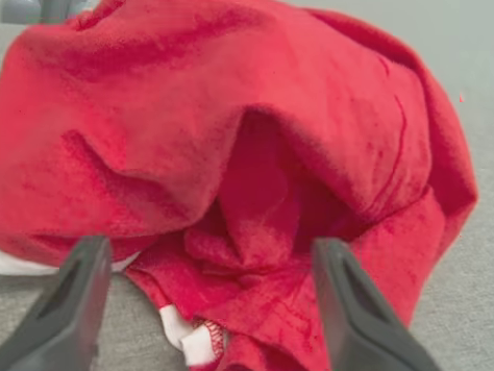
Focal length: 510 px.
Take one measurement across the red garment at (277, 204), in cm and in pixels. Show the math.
Actual size ≈ 18.3 cm
Edges: (3, 58), (425, 283)
Apparent size = √((425 − 3)² + (283 − 58)²) = 478 px
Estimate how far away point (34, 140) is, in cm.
17.1
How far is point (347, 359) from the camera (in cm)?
8.5
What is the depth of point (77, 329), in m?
0.088
